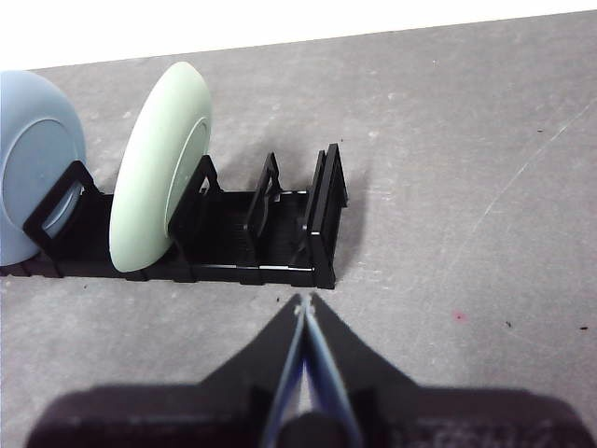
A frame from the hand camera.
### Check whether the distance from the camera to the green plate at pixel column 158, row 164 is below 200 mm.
nope

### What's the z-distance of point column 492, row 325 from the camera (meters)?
0.334 m.

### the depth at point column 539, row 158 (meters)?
Looks like 0.443 m.

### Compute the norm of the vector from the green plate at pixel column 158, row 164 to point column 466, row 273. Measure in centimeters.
About 27.1 cm, straight-line.

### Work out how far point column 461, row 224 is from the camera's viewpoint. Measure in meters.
Its depth is about 0.406 m.

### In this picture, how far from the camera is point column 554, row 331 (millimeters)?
Maybe 321 mm.

